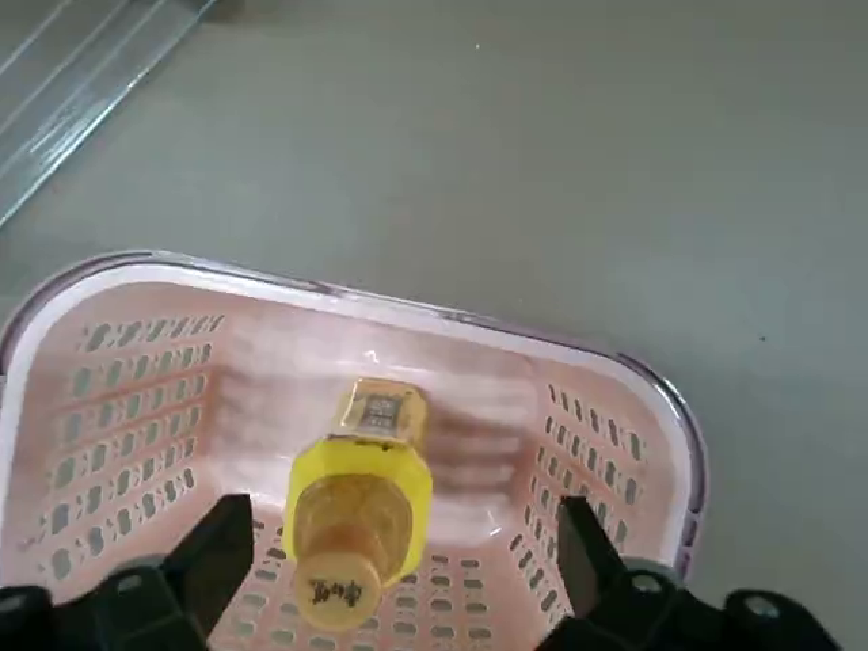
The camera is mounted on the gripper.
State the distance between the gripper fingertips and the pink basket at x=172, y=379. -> Around 0.226 m.
